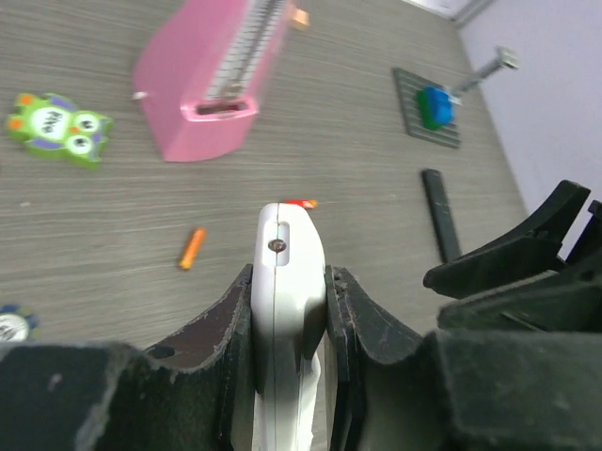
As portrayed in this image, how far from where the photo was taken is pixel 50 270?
0.32 meters

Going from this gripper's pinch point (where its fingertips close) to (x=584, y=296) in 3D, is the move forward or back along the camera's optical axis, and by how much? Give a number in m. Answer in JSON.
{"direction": "forward", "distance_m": 0.063}

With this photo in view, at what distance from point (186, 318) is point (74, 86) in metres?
0.24

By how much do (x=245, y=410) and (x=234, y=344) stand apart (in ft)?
0.07

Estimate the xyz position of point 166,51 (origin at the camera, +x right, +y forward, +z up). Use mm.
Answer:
(-118, 357, 154)

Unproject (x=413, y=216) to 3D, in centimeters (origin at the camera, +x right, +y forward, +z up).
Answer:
(16.3, 58.6, 1.3)

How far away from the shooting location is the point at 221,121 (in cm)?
37.6

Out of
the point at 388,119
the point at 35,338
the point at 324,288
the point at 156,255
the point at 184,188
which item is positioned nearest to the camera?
the point at 324,288

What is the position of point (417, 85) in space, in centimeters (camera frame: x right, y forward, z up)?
(20.0, 69.4, 24.1)

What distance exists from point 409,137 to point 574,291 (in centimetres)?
46.8

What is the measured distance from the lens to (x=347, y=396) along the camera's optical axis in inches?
3.16

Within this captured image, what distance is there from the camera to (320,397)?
40.7 cm

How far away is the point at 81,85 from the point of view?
382 mm

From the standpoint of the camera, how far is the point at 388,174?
1.921 ft

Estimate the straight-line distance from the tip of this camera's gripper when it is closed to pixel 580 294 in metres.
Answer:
0.16

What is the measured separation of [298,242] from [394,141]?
1.773ft

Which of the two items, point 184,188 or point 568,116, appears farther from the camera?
point 568,116

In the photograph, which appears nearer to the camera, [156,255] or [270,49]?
[270,49]

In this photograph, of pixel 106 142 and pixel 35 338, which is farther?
pixel 106 142

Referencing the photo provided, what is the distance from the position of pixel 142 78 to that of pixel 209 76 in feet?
0.31

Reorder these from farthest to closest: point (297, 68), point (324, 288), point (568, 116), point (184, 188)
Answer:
point (568, 116)
point (297, 68)
point (184, 188)
point (324, 288)

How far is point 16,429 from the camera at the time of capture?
30mm

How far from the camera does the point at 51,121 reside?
1.108 feet

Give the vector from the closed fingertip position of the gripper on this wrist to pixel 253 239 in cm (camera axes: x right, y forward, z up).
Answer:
(-4.8, 28.0, 0.4)

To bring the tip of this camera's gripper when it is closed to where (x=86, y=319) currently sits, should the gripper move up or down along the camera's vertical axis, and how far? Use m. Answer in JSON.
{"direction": "down", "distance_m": 0.056}

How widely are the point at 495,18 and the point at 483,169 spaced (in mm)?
365

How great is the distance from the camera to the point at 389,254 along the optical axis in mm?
534
